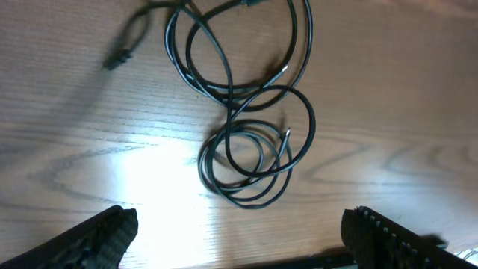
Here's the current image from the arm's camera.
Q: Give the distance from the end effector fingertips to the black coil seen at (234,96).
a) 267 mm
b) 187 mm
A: b
